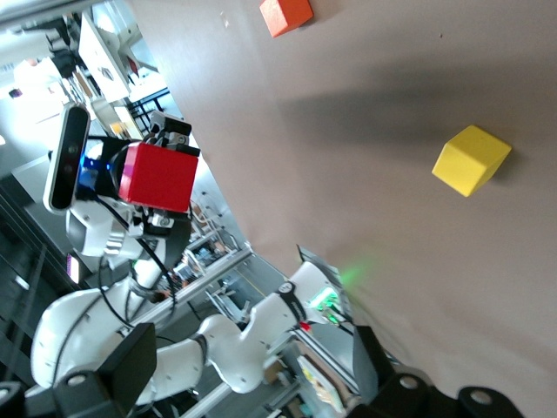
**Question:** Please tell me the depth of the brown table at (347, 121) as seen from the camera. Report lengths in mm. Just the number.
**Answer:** 552

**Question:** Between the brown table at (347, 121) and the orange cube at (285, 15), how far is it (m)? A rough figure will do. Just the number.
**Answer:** 0.18

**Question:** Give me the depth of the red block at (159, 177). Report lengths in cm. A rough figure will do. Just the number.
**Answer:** 30

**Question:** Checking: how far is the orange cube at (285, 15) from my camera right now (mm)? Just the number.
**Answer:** 478

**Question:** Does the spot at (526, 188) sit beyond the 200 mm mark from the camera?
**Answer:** yes

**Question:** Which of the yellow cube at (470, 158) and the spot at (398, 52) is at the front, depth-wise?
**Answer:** yellow cube at (470, 158)

